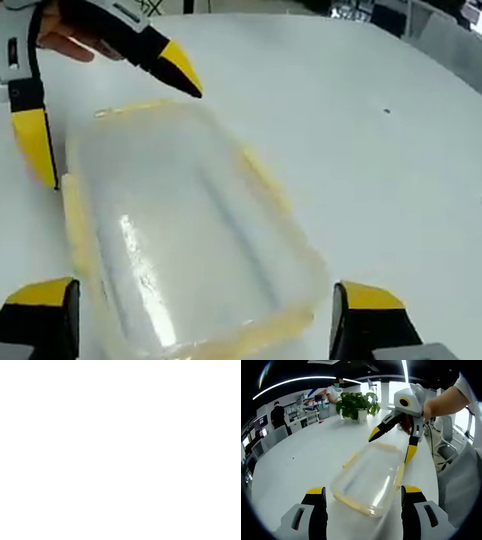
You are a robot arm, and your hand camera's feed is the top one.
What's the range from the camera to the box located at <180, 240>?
Somewhere near 21.5 cm.

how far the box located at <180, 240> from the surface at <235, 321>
Straight line: 7.5 cm.

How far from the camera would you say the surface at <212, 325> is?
About 17.5 cm.

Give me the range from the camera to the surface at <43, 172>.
It's about 14.2 cm away.

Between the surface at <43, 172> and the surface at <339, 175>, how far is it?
That's roughly 26.9 cm.

